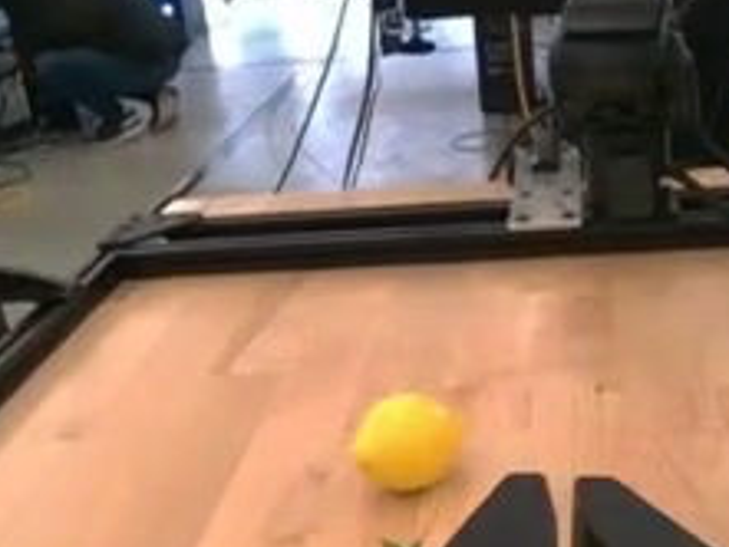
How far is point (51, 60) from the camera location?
4.233m

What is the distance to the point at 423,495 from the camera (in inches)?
18.57

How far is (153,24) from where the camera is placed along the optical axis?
165.68 inches

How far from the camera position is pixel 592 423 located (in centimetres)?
50.9

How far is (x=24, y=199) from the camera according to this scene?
3827mm

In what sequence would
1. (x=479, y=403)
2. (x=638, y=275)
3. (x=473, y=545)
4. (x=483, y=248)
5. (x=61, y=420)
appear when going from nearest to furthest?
(x=473, y=545)
(x=479, y=403)
(x=61, y=420)
(x=638, y=275)
(x=483, y=248)

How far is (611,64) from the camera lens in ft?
2.172

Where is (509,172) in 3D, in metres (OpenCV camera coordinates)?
(0.114, -0.077, 0.824)

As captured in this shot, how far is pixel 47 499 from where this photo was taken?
515 mm

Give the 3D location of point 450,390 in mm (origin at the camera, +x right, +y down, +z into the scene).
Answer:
(46, 62, 559)

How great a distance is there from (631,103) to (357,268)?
0.697 ft

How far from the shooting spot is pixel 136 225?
0.824 metres

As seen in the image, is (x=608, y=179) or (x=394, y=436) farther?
(x=608, y=179)

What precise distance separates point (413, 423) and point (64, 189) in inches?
141.91

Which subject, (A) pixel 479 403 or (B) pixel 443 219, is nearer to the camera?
(A) pixel 479 403

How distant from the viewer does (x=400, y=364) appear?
0.596m

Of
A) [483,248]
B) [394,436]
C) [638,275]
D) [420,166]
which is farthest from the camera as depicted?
[420,166]

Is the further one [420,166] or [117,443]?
[420,166]

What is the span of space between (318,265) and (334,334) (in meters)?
0.111

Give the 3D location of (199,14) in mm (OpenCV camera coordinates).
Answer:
(-732, -1168, 5043)

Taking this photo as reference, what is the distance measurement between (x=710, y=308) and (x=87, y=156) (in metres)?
3.851

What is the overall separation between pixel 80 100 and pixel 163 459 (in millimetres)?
3951

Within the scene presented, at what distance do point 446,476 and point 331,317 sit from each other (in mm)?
203
